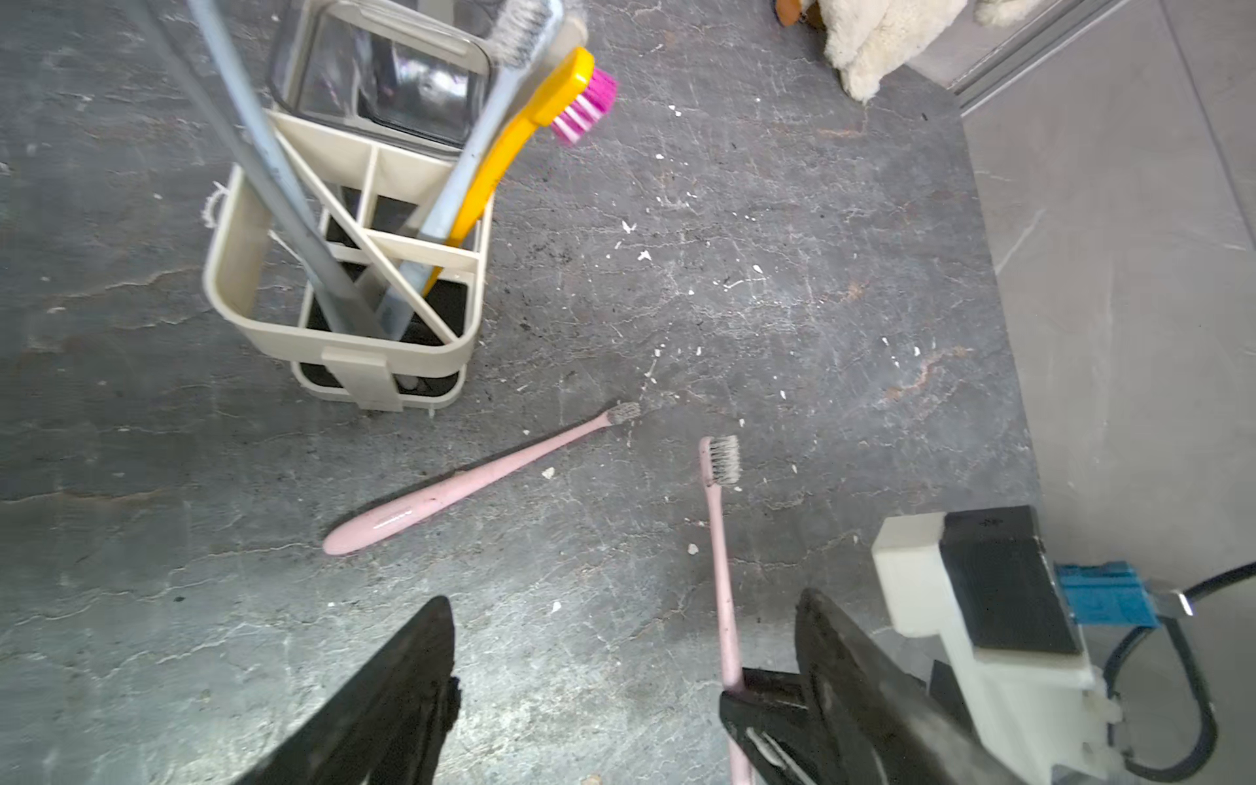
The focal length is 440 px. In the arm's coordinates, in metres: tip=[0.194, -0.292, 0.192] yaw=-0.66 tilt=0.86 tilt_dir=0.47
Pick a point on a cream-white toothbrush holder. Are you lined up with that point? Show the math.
Cream-white toothbrush holder: at (342, 366)
Where the gripper would land, going straight down: (486, 557)
Error right in the image ≈ -0.072 m
Error up in the image ≈ 0.071 m
Image right, in the arm's axes = (cos(yaw), sin(yaw)) = (cos(-0.66), sin(-0.66)) = (0.790, -0.613)
Image up, in the arm's axes = (-sin(yaw), cos(yaw)) = (0.613, 0.790)
Move = error right × image right + error up × image up = -0.072 × (0.790, -0.613) + 0.071 × (0.613, 0.790) = (-0.013, 0.100) m
Target = tip + move = (0.194, -0.292) + (-0.013, 0.100) = (0.181, -0.192) m
Distance to move = √((-0.013)² + 0.100²) = 0.101 m
Lined up (within 0.02 m)? 0.101 ≥ 0.02, so no
